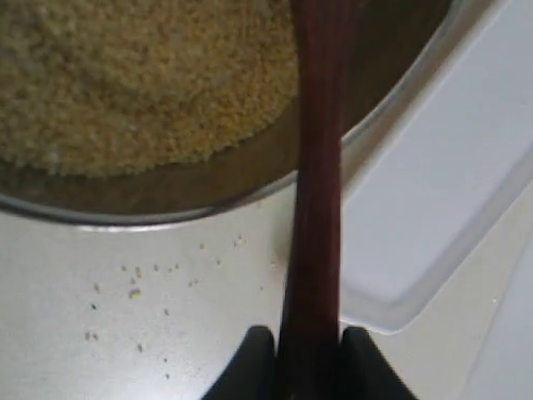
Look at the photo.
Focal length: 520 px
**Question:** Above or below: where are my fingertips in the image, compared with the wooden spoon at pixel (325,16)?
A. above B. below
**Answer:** B

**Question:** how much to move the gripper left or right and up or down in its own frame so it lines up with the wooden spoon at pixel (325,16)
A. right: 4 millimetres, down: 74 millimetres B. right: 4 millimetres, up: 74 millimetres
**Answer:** B

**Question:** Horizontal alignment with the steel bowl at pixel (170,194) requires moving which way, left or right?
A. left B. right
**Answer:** A

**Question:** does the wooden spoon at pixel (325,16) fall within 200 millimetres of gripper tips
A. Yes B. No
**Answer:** A

